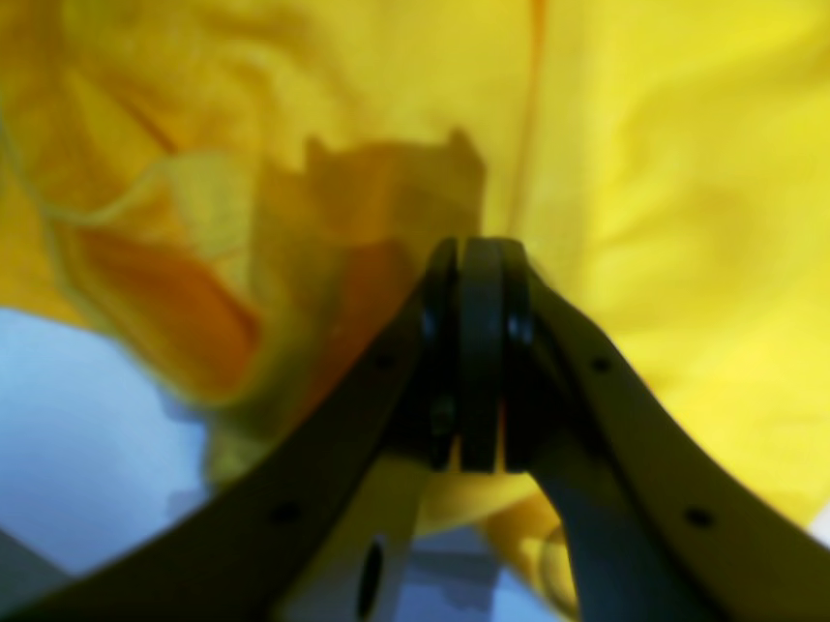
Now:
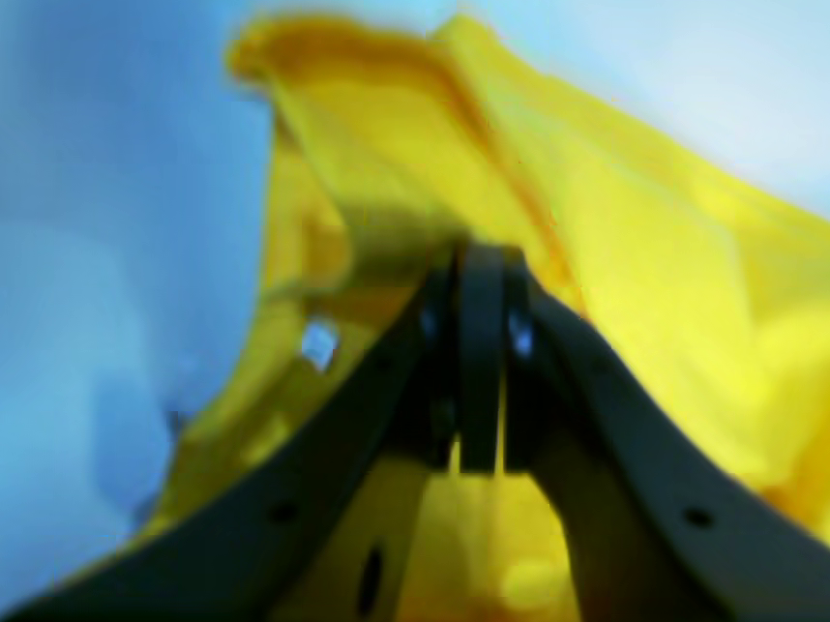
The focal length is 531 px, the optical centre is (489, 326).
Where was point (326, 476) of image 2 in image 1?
on the gripper
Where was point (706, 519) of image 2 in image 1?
on the gripper
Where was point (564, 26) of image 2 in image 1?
out of view
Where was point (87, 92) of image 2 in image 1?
out of view
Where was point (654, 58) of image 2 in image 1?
out of view
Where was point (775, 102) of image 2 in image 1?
out of view
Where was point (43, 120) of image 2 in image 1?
out of view
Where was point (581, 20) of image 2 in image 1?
out of view
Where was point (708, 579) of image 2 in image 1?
on the gripper
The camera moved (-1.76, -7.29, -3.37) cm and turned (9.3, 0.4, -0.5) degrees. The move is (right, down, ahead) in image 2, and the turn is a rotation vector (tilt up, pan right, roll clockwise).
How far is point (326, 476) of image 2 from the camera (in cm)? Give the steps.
In image 1: it moves with the camera, so can't triangulate
Depth by eye: about 6.2 cm
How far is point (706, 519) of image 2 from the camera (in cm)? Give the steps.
In image 1: it moves with the camera, so can't triangulate
Depth by eye: about 5.8 cm
